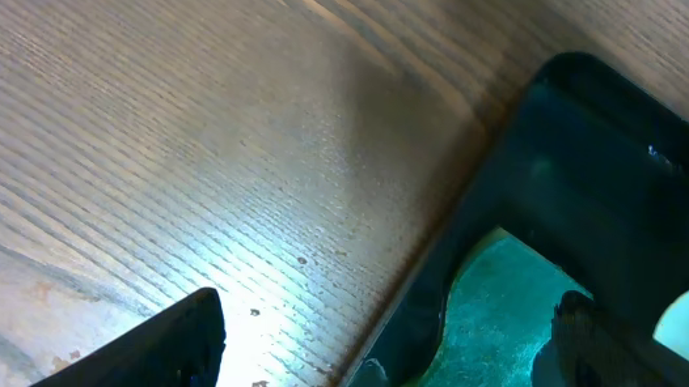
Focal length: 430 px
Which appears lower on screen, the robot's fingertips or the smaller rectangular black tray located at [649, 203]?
the robot's fingertips
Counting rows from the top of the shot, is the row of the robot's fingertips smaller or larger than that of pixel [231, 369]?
smaller
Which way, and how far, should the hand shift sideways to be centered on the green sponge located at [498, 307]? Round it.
2 inches right
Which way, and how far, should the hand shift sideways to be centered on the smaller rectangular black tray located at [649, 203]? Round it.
6 inches right
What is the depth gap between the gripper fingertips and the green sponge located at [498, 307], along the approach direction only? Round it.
about 4 inches
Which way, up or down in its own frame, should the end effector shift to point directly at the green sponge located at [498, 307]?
down
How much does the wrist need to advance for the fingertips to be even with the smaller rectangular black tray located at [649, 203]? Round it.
about 6 inches
